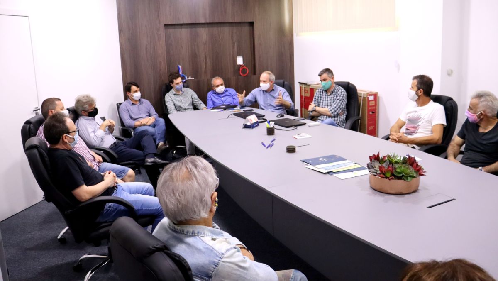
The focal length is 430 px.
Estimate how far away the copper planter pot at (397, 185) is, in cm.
229.9
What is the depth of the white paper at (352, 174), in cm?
267.8
